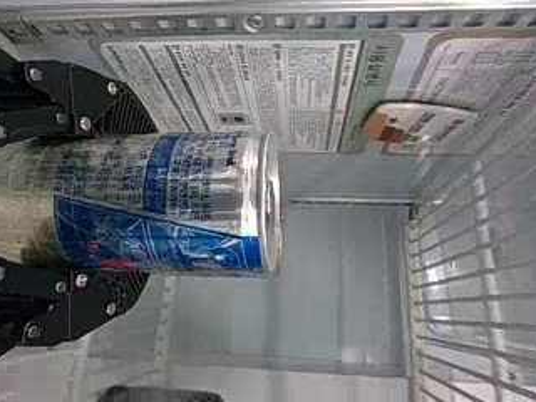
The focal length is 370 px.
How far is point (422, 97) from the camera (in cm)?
22.4
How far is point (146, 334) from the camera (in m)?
0.388
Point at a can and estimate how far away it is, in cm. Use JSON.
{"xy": [146, 203], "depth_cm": 12.7}
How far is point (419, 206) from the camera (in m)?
0.395
